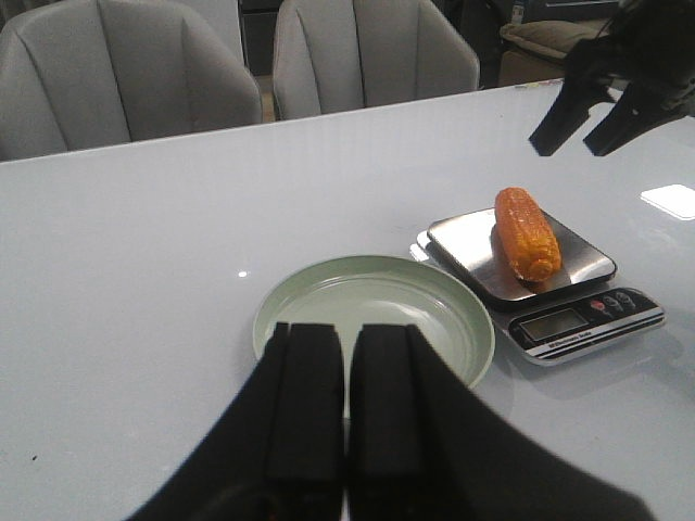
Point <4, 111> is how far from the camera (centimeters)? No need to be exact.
91
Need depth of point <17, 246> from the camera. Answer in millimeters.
600
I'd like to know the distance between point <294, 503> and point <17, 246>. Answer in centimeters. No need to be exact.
64
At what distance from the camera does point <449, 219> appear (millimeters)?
563
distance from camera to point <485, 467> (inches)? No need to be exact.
3
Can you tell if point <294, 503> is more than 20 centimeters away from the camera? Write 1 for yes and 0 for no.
0
